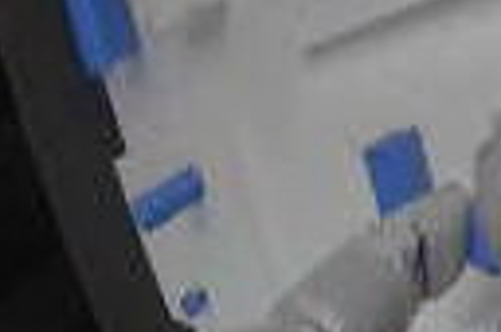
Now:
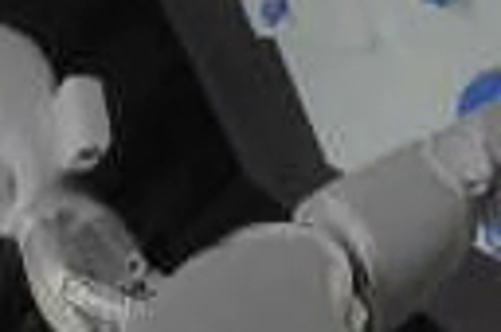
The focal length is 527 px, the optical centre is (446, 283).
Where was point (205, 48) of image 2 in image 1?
[122, 328]
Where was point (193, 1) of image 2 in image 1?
[112, 282]
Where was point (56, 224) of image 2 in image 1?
out of view
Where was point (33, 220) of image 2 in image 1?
out of view
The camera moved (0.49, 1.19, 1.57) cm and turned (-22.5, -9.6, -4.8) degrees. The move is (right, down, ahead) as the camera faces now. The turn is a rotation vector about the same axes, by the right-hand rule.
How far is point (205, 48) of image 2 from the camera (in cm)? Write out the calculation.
Match in image 1: (122, 328)
Lens distortion: too large to triangulate
Estimated depth ≈ 56.2 cm
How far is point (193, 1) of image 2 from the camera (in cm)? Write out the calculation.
Match in image 1: (112, 282)
Lens distortion: too large to triangulate
Estimated depth ≈ 50.1 cm
